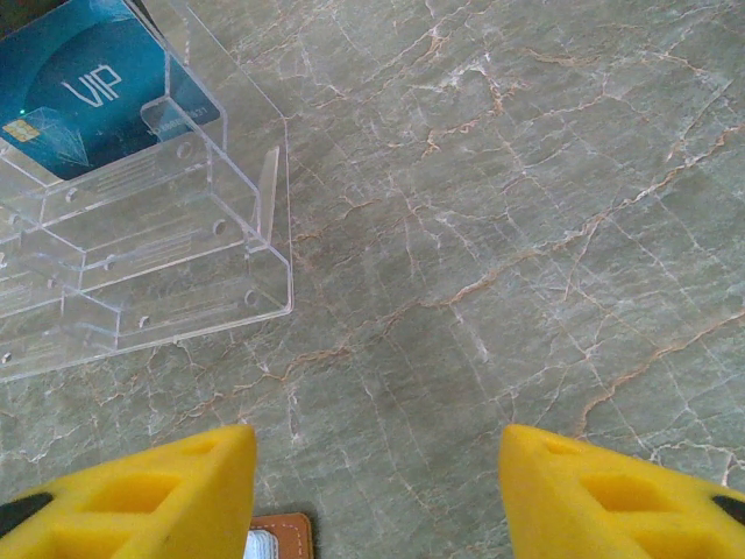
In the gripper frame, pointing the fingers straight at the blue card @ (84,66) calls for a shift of 100 mm left and 69 mm up.
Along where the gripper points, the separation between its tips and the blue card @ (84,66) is 100 mm.
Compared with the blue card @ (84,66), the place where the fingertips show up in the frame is lower.
